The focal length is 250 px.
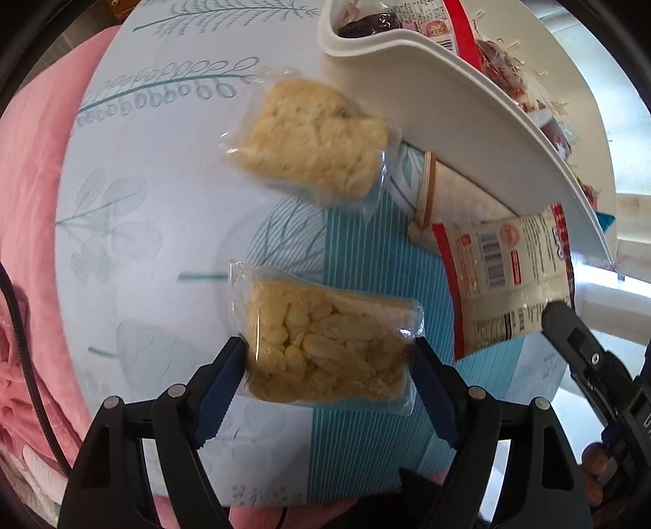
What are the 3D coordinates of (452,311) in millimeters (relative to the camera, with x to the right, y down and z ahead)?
(98, 27, 172)

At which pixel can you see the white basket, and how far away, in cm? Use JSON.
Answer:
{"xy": [447, 94], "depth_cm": 7.5}

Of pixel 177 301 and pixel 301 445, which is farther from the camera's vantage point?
pixel 301 445

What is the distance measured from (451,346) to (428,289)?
0.190 ft

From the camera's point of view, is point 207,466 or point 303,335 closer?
point 303,335

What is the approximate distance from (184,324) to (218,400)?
2.87 inches

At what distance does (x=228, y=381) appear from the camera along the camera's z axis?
0.088m

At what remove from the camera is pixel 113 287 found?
0.390 feet

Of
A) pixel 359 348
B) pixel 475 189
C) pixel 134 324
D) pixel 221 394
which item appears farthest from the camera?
pixel 475 189

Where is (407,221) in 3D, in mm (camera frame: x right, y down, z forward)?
(54, -35, 154)

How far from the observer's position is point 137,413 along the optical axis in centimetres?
5.7

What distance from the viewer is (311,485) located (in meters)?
0.173

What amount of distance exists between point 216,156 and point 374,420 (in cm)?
21.4

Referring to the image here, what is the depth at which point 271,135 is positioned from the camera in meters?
0.100

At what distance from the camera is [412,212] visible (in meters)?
0.154

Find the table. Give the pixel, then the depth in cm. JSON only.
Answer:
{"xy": [142, 203], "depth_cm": 11.7}

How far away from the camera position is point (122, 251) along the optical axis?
0.118 m

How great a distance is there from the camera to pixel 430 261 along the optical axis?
0.161m

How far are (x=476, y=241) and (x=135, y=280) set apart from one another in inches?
7.92
